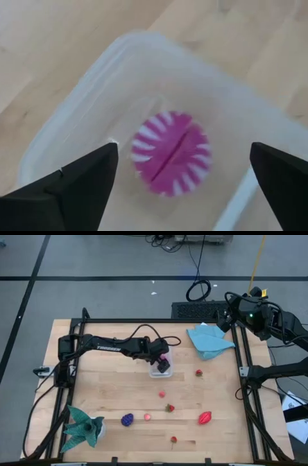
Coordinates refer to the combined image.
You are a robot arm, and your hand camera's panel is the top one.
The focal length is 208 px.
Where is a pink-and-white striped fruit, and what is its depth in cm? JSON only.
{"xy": [171, 162], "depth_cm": 12.5}
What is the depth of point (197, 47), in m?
0.187
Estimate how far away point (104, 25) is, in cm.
18.5
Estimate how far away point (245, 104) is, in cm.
18.1
